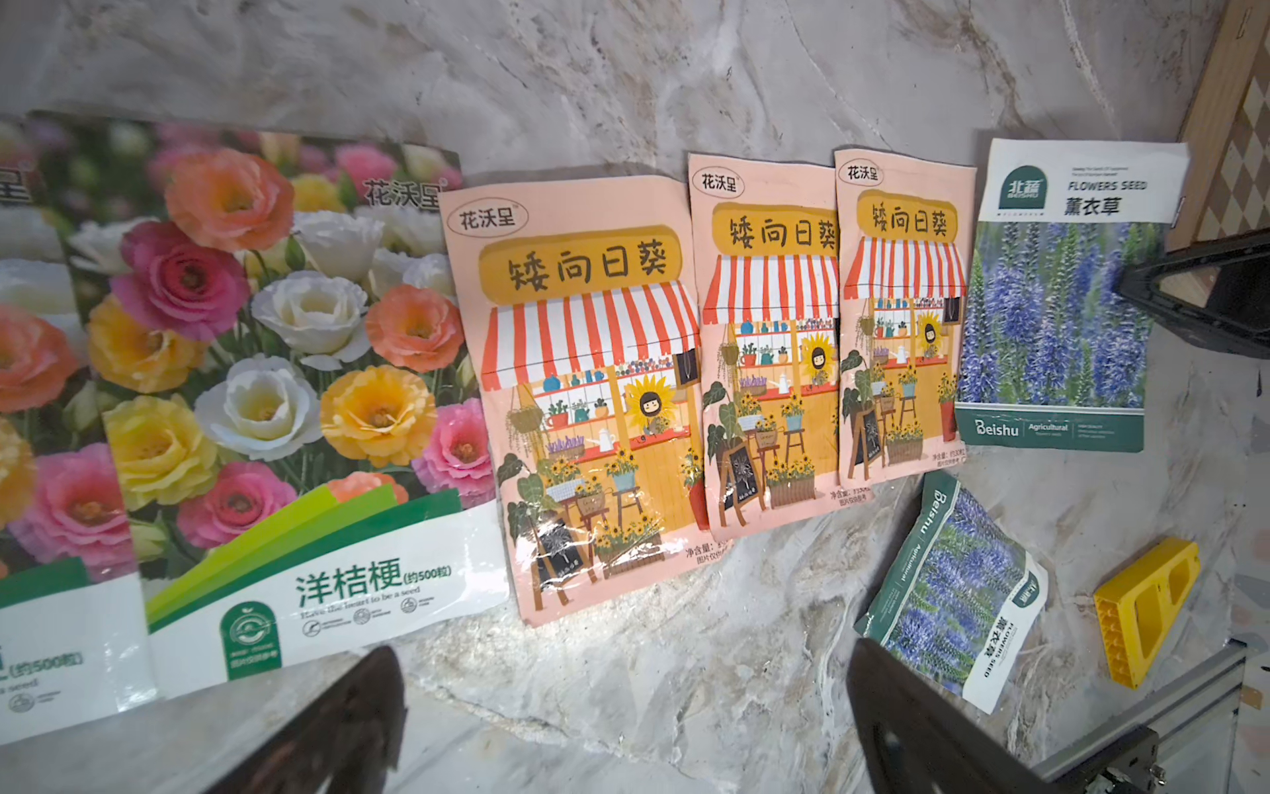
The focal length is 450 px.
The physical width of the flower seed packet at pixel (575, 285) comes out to 9.8 centimetres.
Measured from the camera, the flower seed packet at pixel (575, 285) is 18.8 centimetres away.
